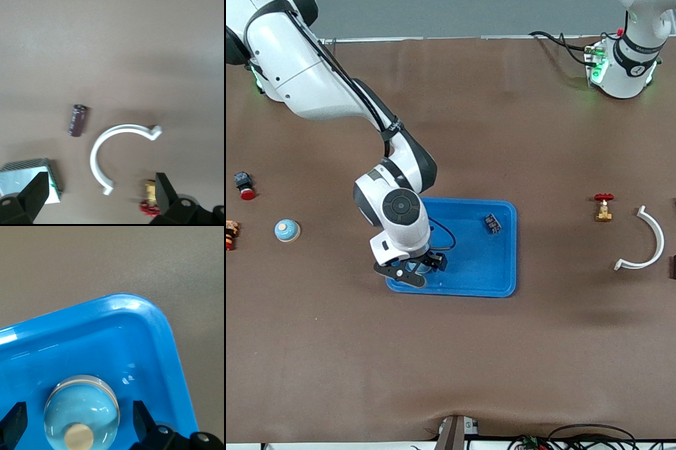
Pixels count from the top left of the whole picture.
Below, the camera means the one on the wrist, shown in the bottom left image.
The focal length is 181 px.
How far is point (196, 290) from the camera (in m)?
0.155
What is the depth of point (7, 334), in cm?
12.5
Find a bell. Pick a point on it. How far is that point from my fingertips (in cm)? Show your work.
Where the fingertips would meet: pixel (79, 404), depth ≈ 16.4 cm
Bell: pixel (81, 408), depth ≈ 12.8 cm
Ahead = object depth - fingertip depth = 12.8 - 16.4 = -3.6 cm
Right of the fingertips ≈ 0.3 cm
Down from the fingertips ≈ -1.0 cm
Total distance = √(ahead² + right² + down²) = √((-3.6)² + 0.3² + (-1.0)²) = 3.7 cm
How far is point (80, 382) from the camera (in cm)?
14.8
